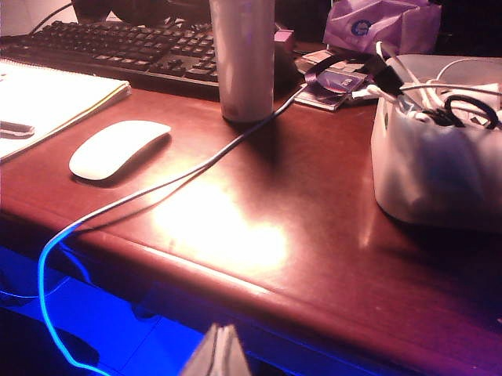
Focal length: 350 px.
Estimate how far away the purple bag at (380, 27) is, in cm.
48.6
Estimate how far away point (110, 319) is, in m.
1.036
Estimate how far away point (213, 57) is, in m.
0.530
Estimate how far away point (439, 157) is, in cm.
23.5
